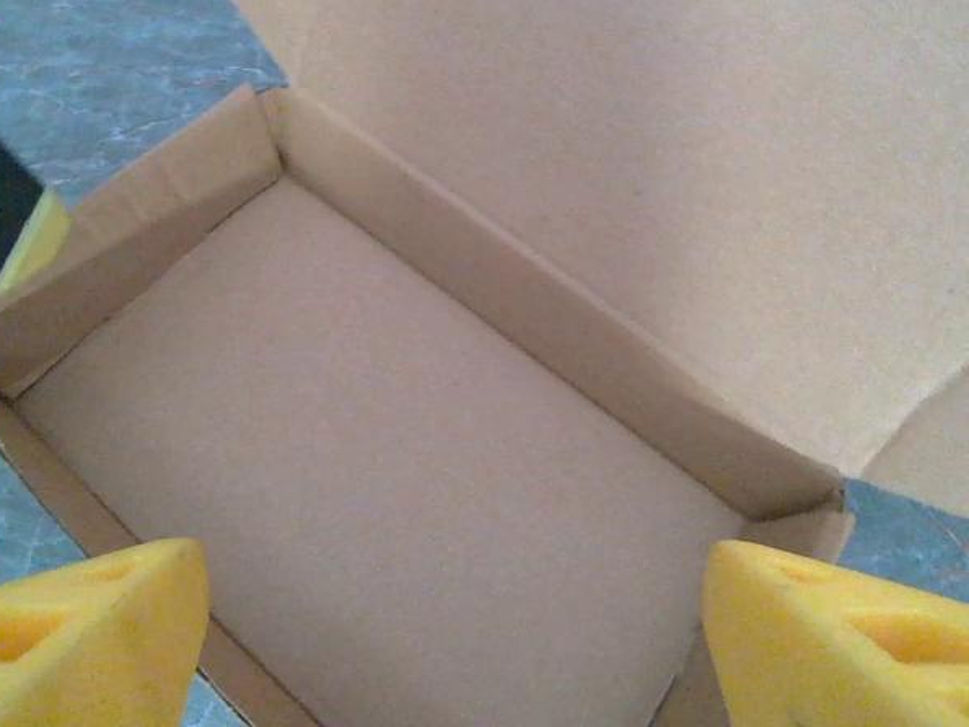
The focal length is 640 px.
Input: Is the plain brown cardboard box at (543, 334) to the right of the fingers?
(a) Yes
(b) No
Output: (a)
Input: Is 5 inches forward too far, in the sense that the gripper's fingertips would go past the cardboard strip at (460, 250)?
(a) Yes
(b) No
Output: (b)
